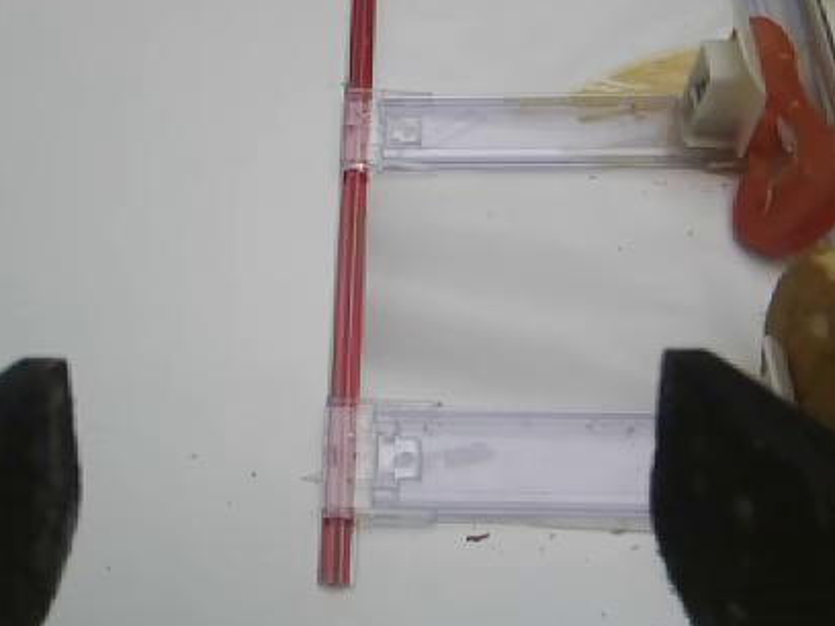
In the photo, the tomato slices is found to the right of the gripper.
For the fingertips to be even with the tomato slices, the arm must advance 24.4 cm.
